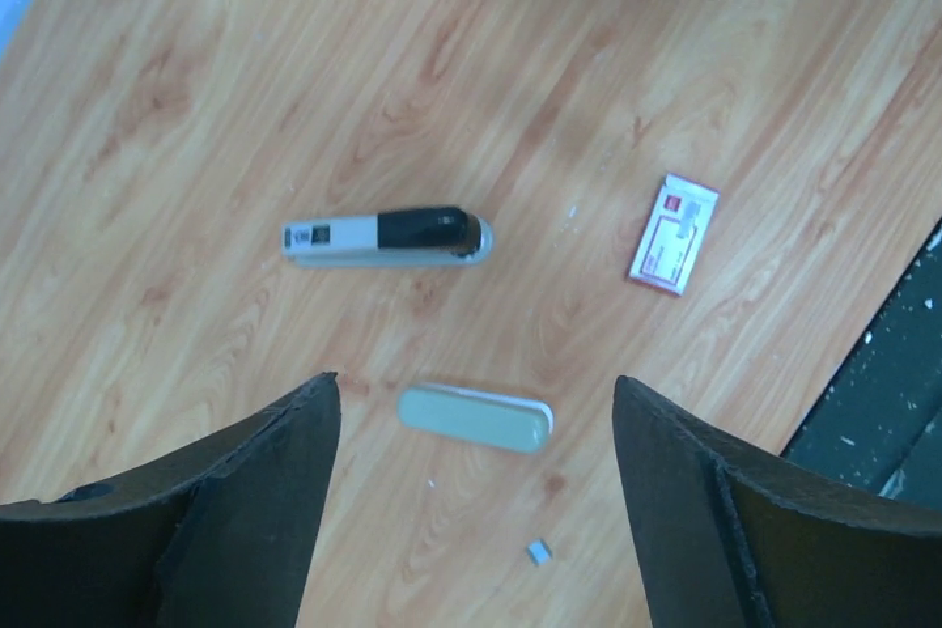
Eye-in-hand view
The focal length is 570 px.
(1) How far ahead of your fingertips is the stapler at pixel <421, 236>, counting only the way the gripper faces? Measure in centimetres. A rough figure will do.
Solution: The along-axis distance from the fingertips to the stapler at pixel <421, 236> works out to 19 centimetres.
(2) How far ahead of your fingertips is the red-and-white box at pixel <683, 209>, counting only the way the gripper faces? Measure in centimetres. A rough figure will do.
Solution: The along-axis distance from the fingertips to the red-and-white box at pixel <683, 209> works out to 22 centimetres.
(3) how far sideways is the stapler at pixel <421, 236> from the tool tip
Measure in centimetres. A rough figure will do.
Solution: Centering the tool tip on the stapler at pixel <421, 236> calls for a sideways translation of 4 centimetres left.
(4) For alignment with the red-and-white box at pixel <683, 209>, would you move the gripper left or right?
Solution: In this image, the red-and-white box at pixel <683, 209> sits on the gripper's right.
